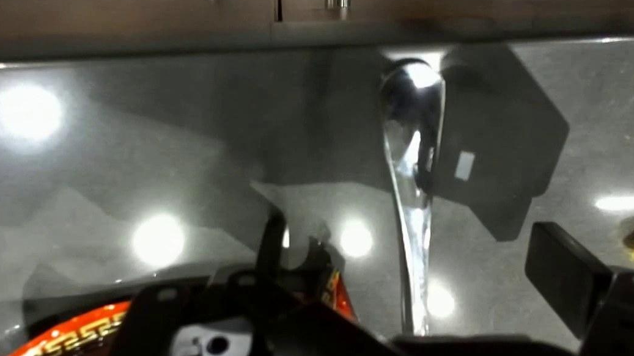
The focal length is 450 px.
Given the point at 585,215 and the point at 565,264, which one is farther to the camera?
the point at 585,215

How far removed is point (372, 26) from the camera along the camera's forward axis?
143 mm

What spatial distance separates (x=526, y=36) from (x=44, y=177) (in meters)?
0.16

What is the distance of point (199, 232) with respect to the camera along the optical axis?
0.544ft

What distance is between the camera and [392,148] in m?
0.15

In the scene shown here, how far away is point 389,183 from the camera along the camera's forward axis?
0.16 meters

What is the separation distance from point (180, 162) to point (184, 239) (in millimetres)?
32

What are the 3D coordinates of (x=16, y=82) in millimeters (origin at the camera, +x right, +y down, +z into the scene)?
(-90, -29, 138)

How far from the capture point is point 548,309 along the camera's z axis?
0.19m

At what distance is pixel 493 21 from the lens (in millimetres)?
144

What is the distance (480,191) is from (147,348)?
0.402 ft

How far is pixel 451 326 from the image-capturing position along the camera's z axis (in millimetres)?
195

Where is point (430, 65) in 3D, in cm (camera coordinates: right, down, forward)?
(3.5, -3.5, 14.0)

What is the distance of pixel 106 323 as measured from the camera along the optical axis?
159 mm

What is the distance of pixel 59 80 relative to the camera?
13.9cm

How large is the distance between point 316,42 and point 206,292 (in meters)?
0.08

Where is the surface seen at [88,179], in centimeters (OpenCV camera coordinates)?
(-7.7, 0.1, 15.4)

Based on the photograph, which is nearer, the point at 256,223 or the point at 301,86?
the point at 301,86

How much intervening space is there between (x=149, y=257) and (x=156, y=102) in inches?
2.43

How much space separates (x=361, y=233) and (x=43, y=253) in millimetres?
118

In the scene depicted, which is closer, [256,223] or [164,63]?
[164,63]
